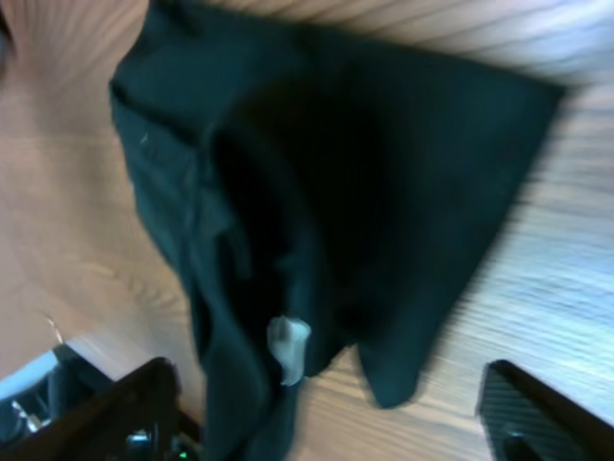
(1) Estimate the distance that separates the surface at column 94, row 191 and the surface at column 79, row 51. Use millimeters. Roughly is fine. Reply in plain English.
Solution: Measured point to point, the surface at column 94, row 191 and the surface at column 79, row 51 are 150 mm apart.
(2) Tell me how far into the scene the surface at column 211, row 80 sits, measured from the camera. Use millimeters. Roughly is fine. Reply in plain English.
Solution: From where the picture was taken, the surface at column 211, row 80 is about 208 mm away.
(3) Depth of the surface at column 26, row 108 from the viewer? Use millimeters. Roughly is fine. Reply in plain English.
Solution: The distance from the camera to the surface at column 26, row 108 is 479 mm.
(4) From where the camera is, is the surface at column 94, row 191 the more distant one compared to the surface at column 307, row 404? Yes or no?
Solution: yes
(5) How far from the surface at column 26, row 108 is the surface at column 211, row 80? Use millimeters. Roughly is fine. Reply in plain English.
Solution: The segment joining the surface at column 211, row 80 and the surface at column 26, row 108 has a length of 386 mm.
